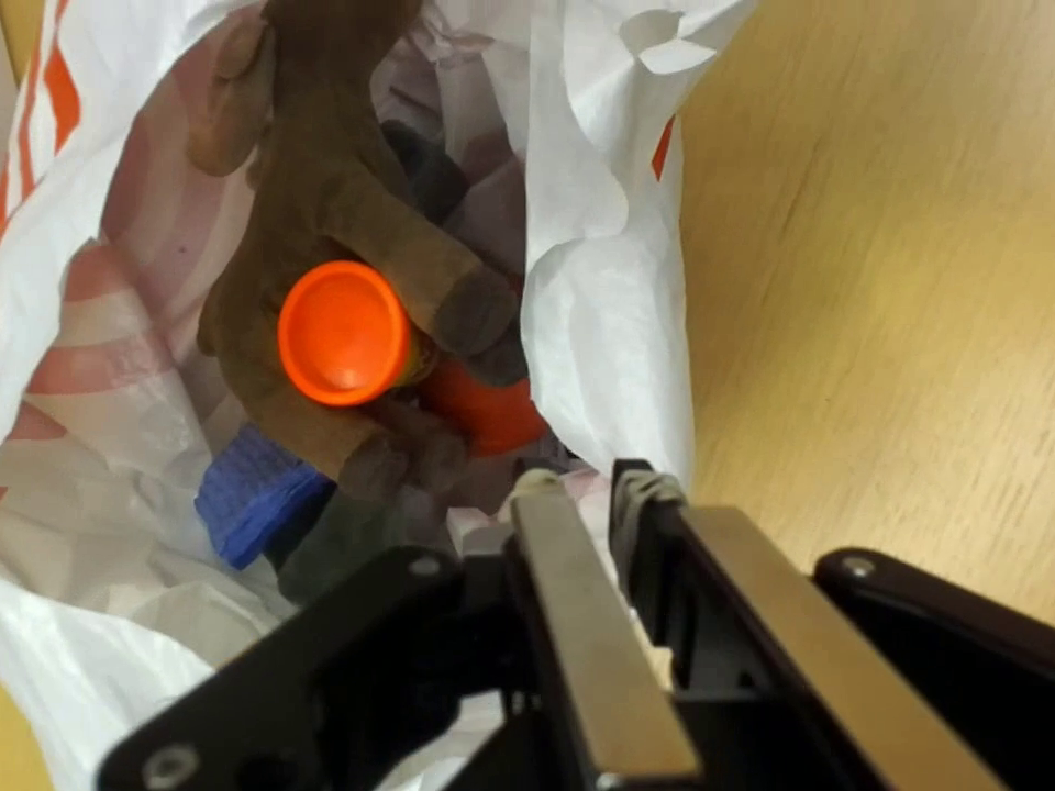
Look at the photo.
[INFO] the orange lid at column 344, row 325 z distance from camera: 27.6 cm
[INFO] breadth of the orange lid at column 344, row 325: 4.6 cm
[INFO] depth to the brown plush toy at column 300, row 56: 28.5 cm
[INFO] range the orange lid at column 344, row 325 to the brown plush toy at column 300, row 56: 9.8 cm
